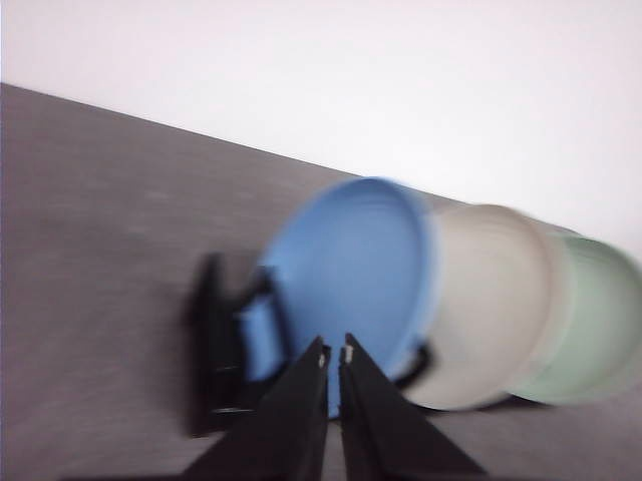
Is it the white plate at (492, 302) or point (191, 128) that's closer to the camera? I'd say the white plate at (492, 302).
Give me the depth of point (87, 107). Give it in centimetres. Somewhere near 64.5 cm.
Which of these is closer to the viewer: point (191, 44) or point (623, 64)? Going with point (191, 44).
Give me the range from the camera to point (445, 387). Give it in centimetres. Looks like 42.1 cm.
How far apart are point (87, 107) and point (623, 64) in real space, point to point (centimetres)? I'd say 87.2 cm.
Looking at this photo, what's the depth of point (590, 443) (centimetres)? Maybe 50.8 cm.
